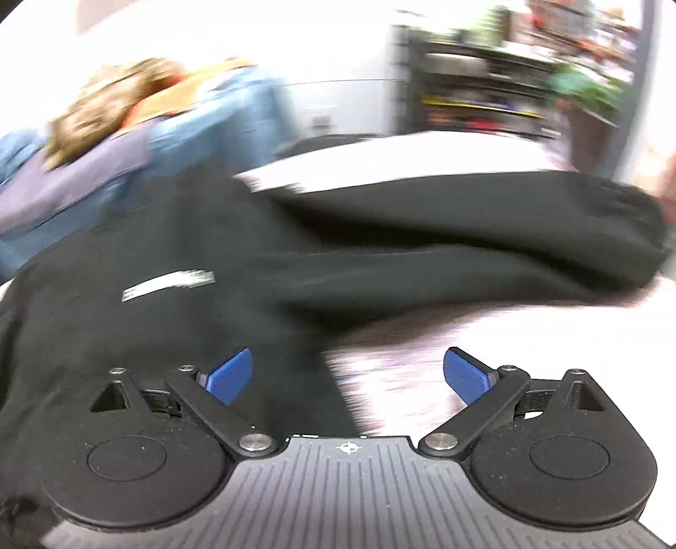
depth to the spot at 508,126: 0.648 m
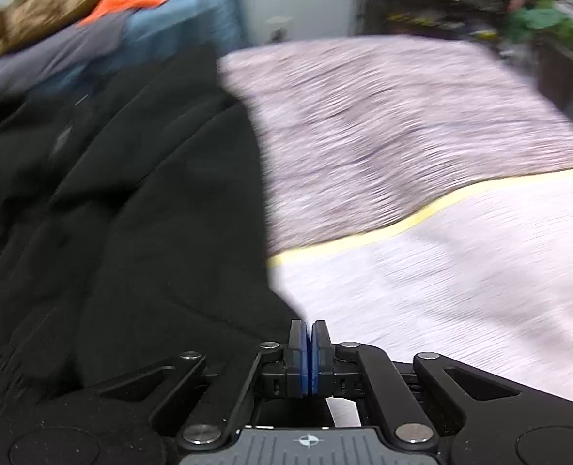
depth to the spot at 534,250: 0.239 m
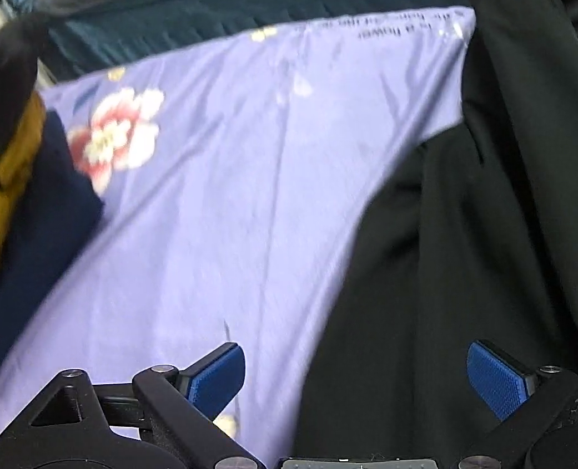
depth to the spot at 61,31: 1.067 m
